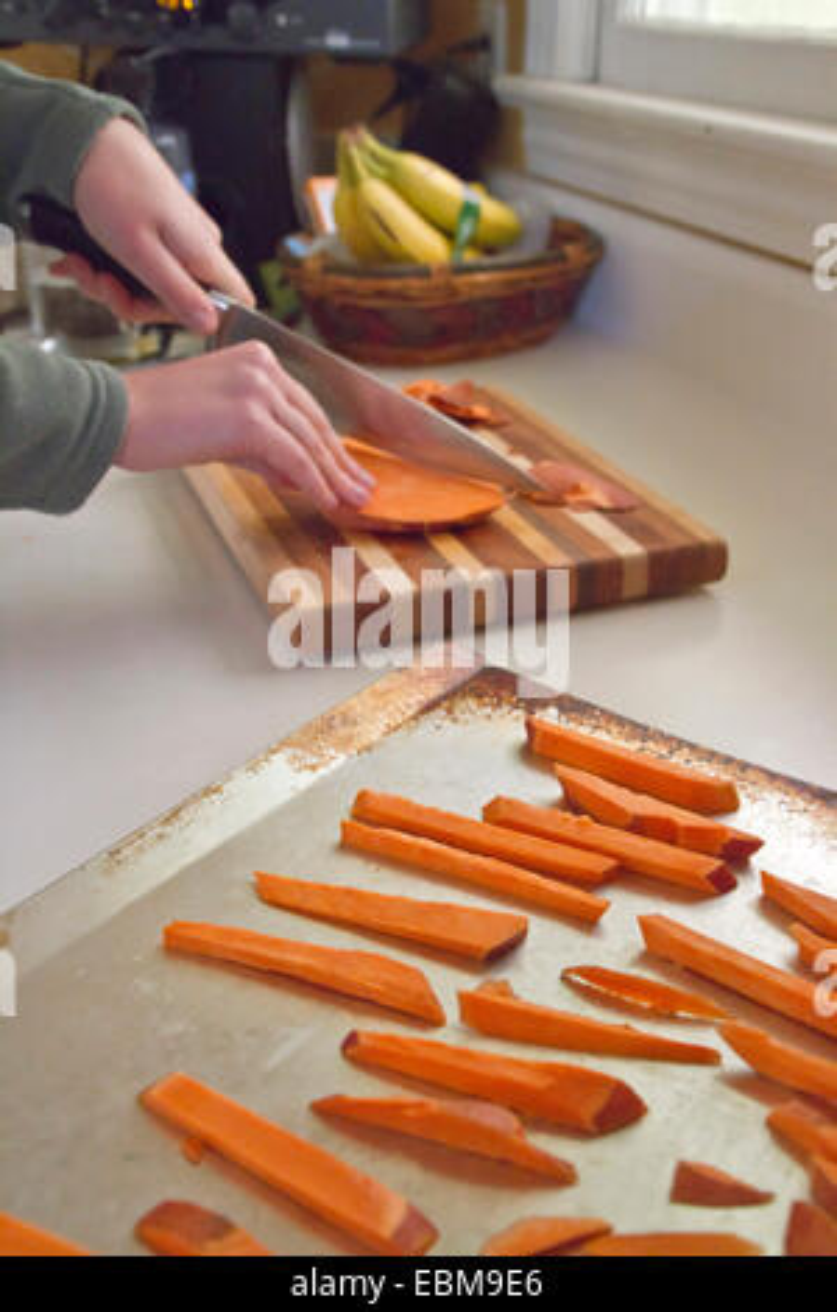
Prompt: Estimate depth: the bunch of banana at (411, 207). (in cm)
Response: Roughly 145.1 cm.

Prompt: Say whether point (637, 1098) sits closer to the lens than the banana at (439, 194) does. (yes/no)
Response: Yes.

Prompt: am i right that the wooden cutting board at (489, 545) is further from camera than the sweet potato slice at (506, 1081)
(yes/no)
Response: Yes.

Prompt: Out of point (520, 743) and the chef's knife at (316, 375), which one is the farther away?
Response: The chef's knife at (316, 375).

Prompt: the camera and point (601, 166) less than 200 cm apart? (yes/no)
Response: Yes.

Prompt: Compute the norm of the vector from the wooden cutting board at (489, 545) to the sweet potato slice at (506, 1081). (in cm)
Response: Roughly 38.7 cm.

